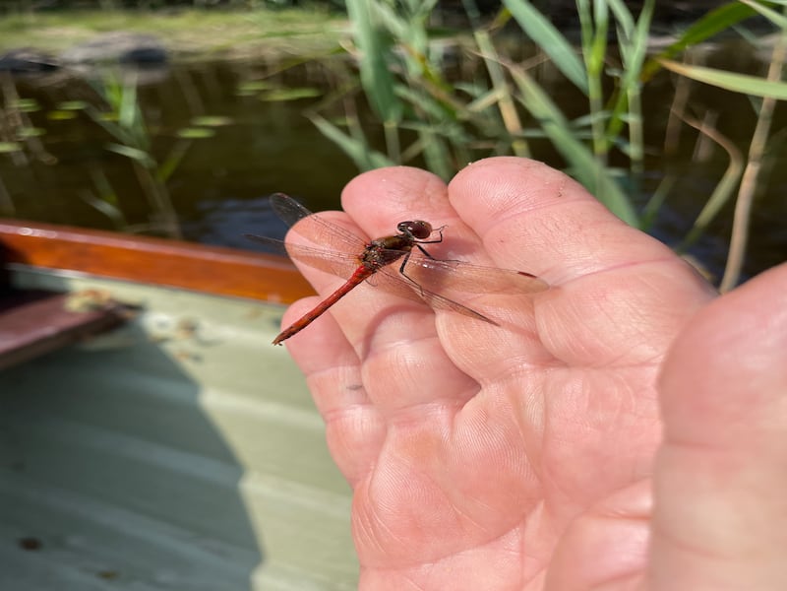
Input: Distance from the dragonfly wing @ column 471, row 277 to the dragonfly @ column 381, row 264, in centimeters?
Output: 2.6cm
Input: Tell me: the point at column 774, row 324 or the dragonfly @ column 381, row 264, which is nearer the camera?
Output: The point at column 774, row 324
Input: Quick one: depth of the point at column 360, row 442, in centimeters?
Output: 17.7cm
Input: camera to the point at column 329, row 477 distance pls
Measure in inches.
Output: 8.8in
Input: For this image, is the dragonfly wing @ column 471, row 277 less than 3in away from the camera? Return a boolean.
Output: False
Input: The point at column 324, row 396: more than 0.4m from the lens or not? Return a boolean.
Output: False
